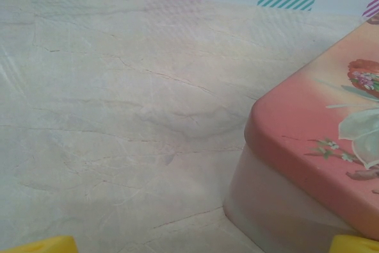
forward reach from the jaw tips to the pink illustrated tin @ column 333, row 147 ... 1.4 cm
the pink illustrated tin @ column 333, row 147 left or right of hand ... right
